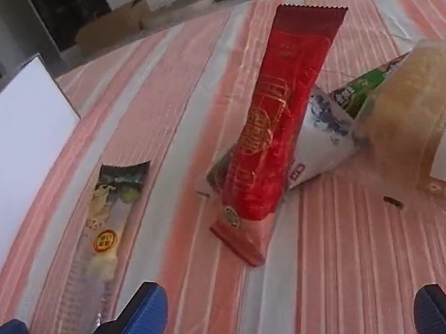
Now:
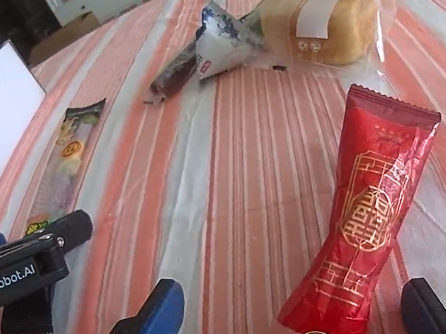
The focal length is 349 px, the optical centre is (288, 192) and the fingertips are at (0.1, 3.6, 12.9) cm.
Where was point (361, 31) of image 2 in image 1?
out of view
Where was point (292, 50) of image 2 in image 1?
[416, 184]
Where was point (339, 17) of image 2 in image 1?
out of view
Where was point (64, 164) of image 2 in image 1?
[97, 262]
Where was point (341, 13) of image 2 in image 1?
out of view
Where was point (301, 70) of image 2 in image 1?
[419, 210]
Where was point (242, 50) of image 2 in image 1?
[341, 150]
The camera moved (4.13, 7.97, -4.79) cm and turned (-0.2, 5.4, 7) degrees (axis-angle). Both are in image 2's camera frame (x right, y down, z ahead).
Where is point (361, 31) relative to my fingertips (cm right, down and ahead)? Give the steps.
In image 1: out of view, so can't triangulate
Depth by eye ≈ 18.7 cm
Right of the camera ≈ 4.3 cm
Down from the camera ≈ -9.5 cm
Offset = (right, down, depth) − fingertips = (4.3, -9.5, 18.7) − (0.1, 3.6, 12.9) = (4.2, -13.1, 5.8) cm
Is that point where the fingertips would close? no
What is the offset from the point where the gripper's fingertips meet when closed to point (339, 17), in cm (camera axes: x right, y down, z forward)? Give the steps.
In image 1: out of view, so can't triangulate
Depth by eye ≈ 18.1 cm
Right of the camera ≈ 2.9 cm
Down from the camera ≈ -10.0 cm
Offset = (right, down, depth) − fingertips = (2.9, -10.0, 18.1) − (0.1, 3.6, 12.9) = (2.8, -13.6, 5.2) cm
Is that point where the fingertips would close? no
